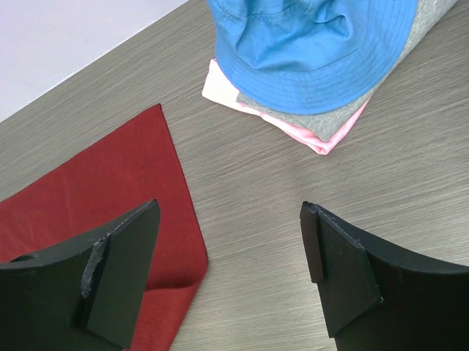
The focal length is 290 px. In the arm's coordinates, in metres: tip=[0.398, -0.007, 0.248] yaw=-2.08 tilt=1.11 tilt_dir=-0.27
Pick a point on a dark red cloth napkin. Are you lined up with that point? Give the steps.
Dark red cloth napkin: at (130, 168)
Spot straight below the gripper: (311, 220)
Error right in the picture ≈ -0.293 m
Error up in the picture ≈ 0.086 m
Picture right, in the arm's axes = (cos(yaw), sin(yaw)) = (cos(-2.08), sin(-2.08)) = (-0.487, -0.873)
Picture up, in the arm's axes = (-sin(yaw), cos(yaw)) = (0.873, -0.487)
Move = error right × picture right + error up × picture up = -0.293 × (-0.487, -0.873) + 0.086 × (0.873, -0.487) = (0.218, 0.214) m
Target = tip + move = (0.398, -0.007) + (0.218, 0.214) = (0.616, 0.207) m
Length of the move = √(0.218² + 0.214²) = 0.305 m
Lined up (within 0.02 m)? 0.305 ≥ 0.02, so no
